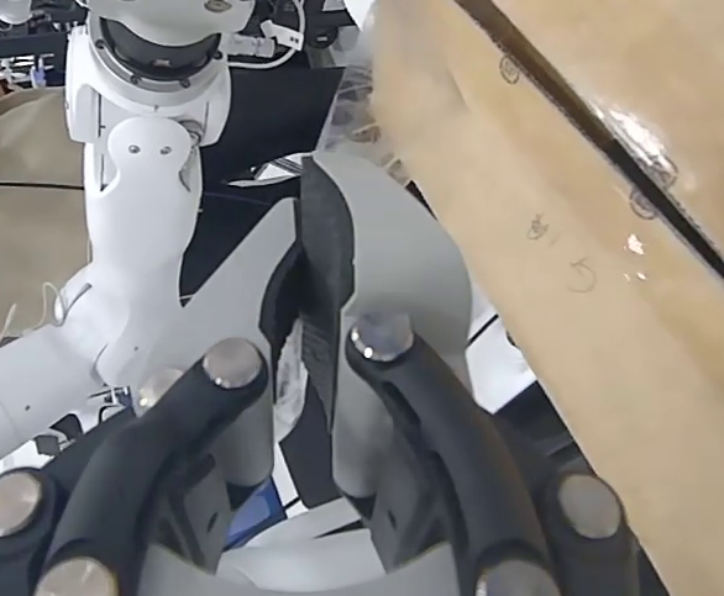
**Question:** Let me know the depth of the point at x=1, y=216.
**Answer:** Maybe 27.0 inches.

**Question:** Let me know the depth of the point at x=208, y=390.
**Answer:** Maybe 3.2 inches.

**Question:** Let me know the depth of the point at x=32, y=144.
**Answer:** Maybe 27.7 inches.

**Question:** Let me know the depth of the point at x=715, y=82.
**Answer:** Maybe 6.3 inches.

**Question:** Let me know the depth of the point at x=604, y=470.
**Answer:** Maybe 10.1 inches.

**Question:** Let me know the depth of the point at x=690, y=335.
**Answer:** Maybe 7.9 inches.

